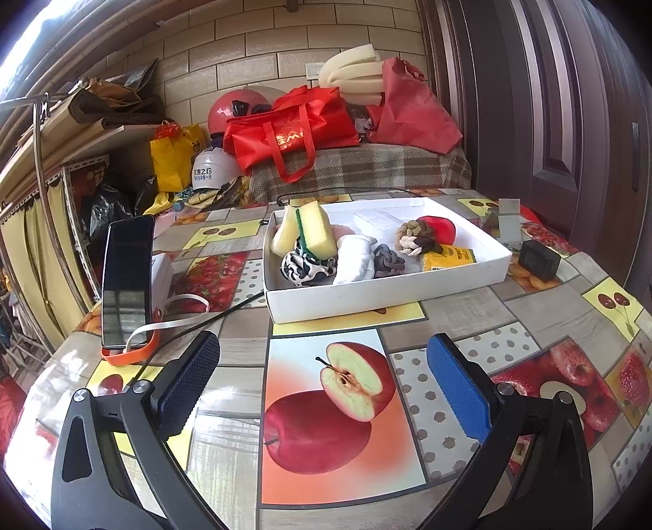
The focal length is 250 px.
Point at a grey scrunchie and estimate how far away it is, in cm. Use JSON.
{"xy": [387, 261], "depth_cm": 26.5}
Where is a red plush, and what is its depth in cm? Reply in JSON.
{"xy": [440, 228], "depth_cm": 30.8}
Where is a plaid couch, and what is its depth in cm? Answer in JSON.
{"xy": [367, 171], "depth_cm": 72.8}
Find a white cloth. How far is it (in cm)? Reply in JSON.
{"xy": [356, 258], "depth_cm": 26.0}
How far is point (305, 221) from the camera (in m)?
0.279
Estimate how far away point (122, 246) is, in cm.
23.1
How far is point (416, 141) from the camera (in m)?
0.665
